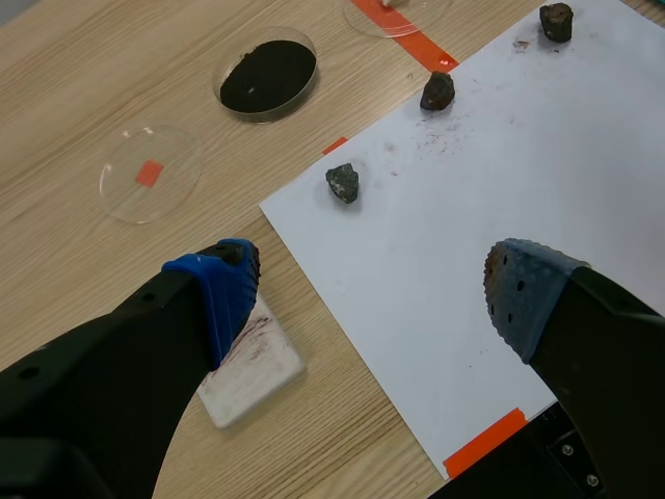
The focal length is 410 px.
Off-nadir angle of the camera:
25 deg
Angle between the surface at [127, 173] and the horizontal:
0 deg
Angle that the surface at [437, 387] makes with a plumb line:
89 deg
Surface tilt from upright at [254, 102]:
87 deg
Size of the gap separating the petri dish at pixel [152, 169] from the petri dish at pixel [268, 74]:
3.4 cm
